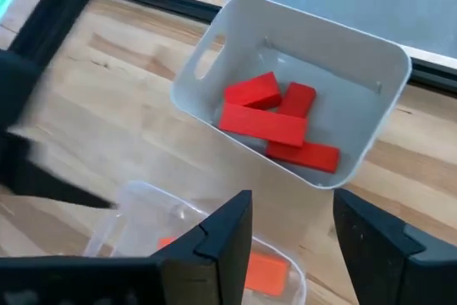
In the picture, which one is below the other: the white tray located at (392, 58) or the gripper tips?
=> The gripper tips appear below the white tray located at (392, 58) in the picture.
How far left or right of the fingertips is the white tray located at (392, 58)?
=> Roughly 10.1 centimetres right for the white tray located at (392, 58).
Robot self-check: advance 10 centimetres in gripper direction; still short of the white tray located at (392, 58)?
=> Yes.
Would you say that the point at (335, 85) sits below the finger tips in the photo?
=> No.
